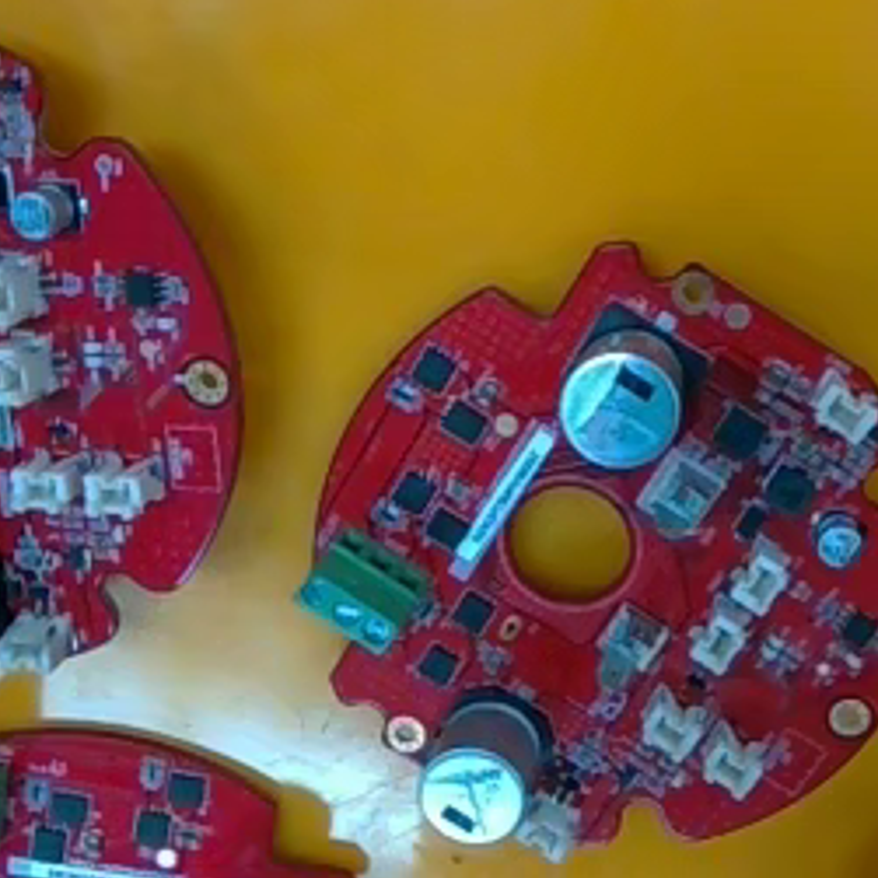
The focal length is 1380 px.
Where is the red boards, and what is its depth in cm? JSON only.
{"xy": [624, 543], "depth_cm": 20.9}
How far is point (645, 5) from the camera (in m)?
0.186
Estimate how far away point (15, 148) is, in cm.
17.7
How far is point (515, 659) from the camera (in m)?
0.211
